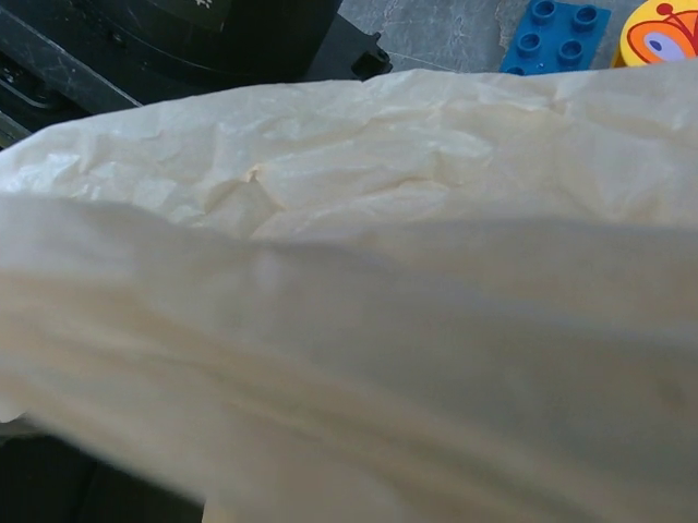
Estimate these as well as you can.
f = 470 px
In this picture, how far from the camera is the spot at pixel (672, 119)?

approximately 0.126 meters

Find the depth of the spot at pixel (317, 57).

approximately 0.123 meters

For this image, determine the depth of the spot at pixel (450, 173).

approximately 0.116 meters

What's the camera's distance to the spot at pixel (239, 119)?

approximately 0.102 meters

Nearer to camera: the spot at pixel (509, 119), or the spot at pixel (457, 24)?

the spot at pixel (509, 119)

What's the distance from my viewpoint to the spot at pixel (107, 111)?

approximately 0.092 meters

I'd like to know the distance between the spot at pixel (457, 24) and the spot at pixel (450, 173).

approximately 0.133 meters

